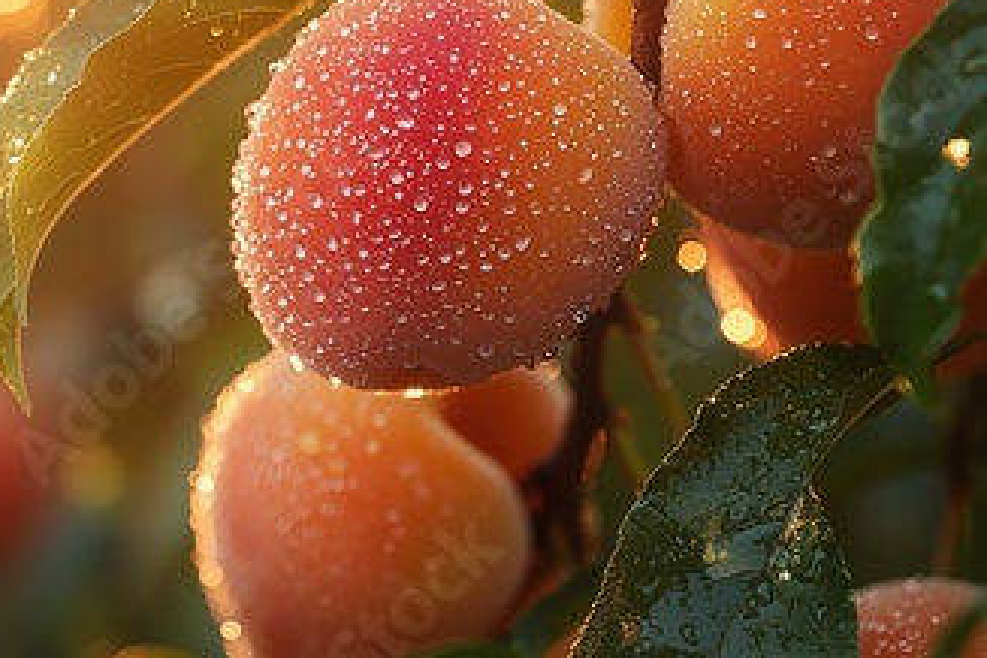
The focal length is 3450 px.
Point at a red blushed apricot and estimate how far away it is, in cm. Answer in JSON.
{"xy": [442, 182], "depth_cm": 37.7}
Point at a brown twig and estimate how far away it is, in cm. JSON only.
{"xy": [574, 445], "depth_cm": 46.8}
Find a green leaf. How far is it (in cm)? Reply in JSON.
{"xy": [179, 58], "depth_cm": 41.2}
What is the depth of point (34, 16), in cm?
64.0
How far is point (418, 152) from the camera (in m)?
0.378
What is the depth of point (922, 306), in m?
0.350
